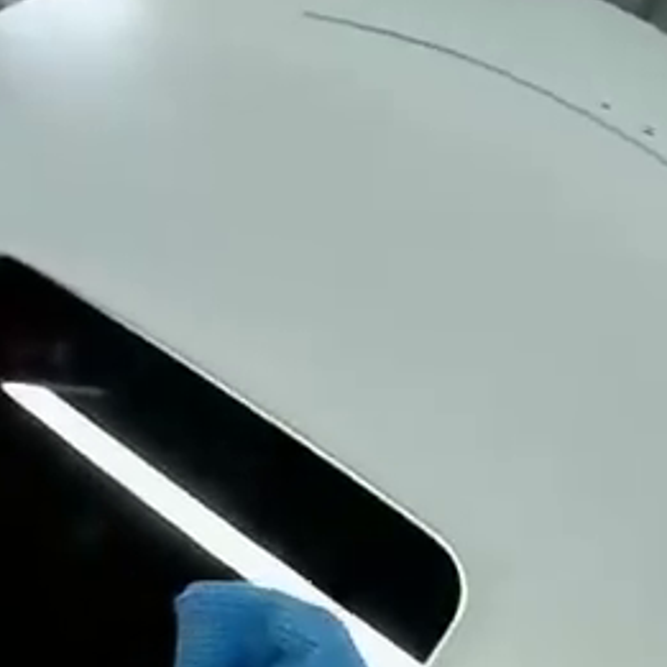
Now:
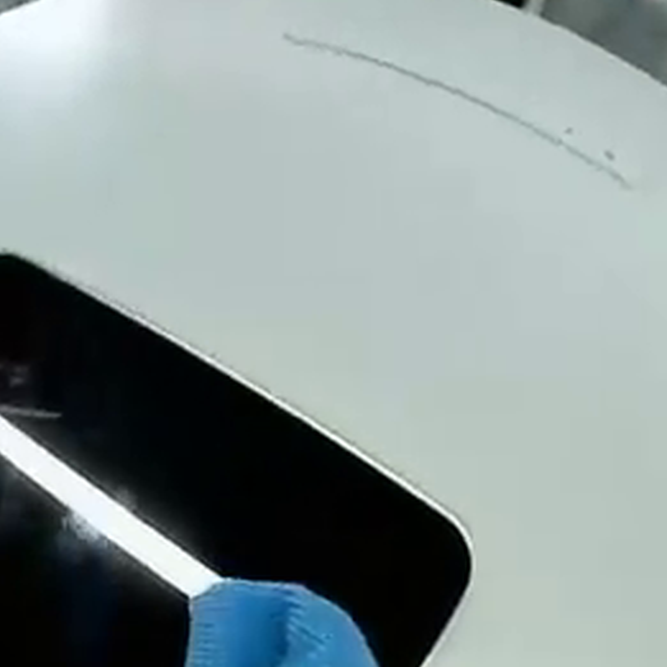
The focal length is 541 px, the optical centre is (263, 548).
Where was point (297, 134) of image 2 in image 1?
[309, 116]
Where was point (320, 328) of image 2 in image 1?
[318, 331]
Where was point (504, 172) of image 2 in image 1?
[534, 152]
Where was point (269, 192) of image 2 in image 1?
[274, 181]
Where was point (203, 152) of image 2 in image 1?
[208, 139]
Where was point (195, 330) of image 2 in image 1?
[186, 337]
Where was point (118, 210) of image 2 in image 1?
[117, 207]
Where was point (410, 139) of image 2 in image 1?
[431, 117]
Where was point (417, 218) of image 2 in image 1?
[434, 205]
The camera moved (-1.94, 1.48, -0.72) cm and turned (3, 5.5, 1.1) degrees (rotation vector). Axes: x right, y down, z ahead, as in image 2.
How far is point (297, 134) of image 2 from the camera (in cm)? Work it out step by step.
Match in image 1: (309, 116)
Lens distortion: too large to triangulate
Depth ≈ 22.6 cm
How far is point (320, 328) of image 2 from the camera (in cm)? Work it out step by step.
Match in image 1: (318, 331)
Lens distortion: too large to triangulate
Depth ≈ 17.9 cm
